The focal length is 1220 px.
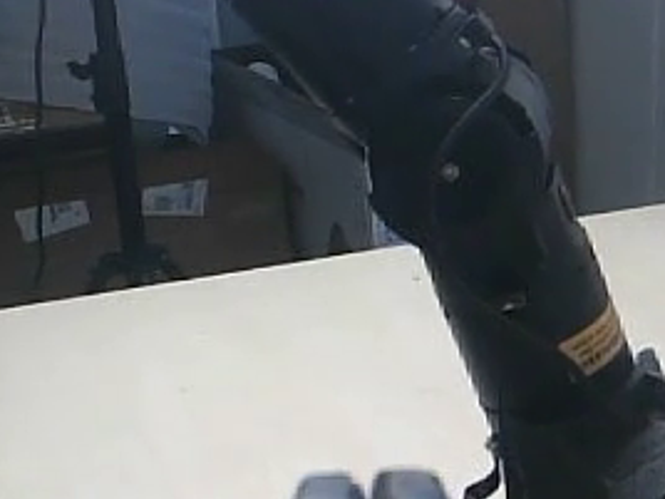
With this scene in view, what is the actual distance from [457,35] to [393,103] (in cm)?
3.0

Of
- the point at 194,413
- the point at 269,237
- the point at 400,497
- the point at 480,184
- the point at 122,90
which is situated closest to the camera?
the point at 400,497

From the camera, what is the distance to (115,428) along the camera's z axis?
29.59 inches

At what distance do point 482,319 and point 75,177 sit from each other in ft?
4.613

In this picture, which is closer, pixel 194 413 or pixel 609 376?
pixel 609 376

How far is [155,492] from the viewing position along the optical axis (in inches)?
26.49

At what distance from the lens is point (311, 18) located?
0.383m

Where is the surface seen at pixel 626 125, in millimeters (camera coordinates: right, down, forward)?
(490, -207, 2023)

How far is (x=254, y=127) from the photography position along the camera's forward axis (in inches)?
81.87

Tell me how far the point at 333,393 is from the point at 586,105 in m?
1.458

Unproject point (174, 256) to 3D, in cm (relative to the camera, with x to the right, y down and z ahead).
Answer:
(-24.9, 1.2, 194.4)

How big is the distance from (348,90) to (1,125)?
4.696 ft

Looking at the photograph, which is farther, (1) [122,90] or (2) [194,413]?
(1) [122,90]

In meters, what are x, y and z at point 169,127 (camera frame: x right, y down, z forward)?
(-0.264, -0.198, 1.997)

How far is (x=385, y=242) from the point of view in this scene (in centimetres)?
178.1

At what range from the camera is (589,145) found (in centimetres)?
214.0

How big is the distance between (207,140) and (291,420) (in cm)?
129.1

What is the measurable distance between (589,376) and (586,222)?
2.377 feet

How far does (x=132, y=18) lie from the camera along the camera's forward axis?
204.9 cm

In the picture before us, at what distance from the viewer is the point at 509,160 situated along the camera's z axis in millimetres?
389

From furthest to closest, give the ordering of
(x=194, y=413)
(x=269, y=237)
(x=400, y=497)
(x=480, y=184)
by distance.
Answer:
1. (x=269, y=237)
2. (x=194, y=413)
3. (x=480, y=184)
4. (x=400, y=497)

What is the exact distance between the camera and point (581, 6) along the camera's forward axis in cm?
209.5

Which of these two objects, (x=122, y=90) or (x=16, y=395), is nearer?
(x=16, y=395)
